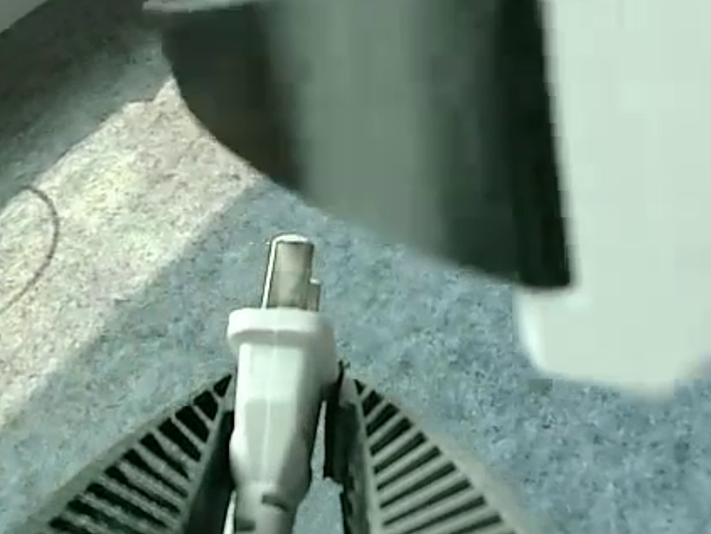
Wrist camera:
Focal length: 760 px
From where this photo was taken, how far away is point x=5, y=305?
0.332 metres
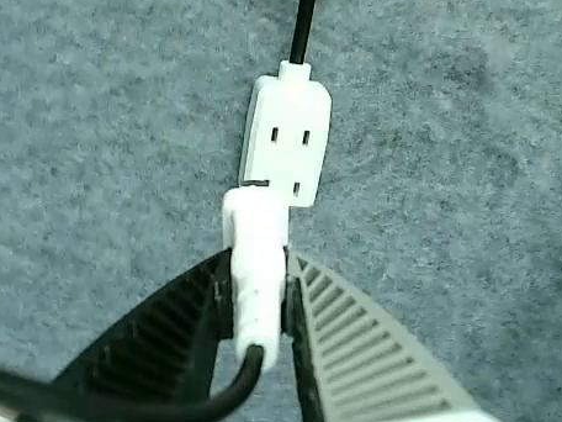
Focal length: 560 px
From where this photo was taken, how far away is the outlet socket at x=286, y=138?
0.206 metres
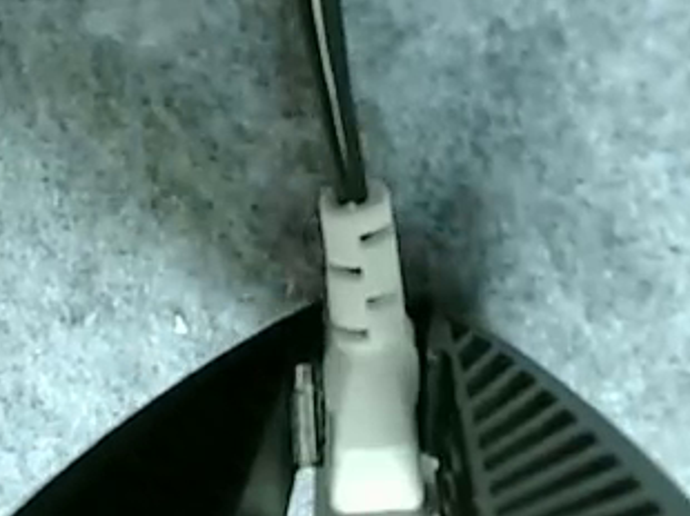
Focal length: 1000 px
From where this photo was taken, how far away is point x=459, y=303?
0.119 metres
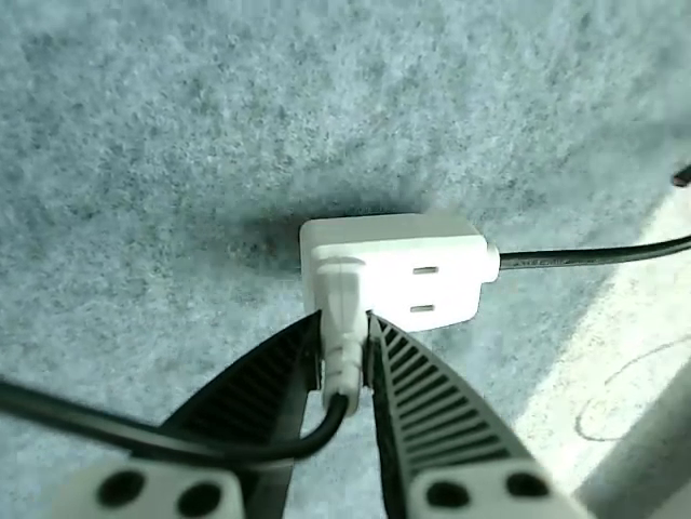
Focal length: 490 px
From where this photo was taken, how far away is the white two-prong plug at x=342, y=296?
0.124 metres
